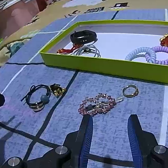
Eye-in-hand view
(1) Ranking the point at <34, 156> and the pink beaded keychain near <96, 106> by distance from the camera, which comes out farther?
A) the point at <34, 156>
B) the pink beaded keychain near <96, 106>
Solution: B
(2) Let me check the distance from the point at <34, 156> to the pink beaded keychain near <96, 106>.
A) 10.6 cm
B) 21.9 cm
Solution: A
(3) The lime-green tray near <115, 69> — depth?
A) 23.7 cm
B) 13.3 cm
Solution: A
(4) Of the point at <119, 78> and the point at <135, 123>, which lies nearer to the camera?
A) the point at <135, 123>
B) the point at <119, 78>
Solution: A
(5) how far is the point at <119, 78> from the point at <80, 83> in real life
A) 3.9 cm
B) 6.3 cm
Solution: B
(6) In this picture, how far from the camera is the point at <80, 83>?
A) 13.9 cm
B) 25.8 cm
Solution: B
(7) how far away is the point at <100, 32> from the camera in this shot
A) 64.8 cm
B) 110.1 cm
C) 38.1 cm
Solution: C
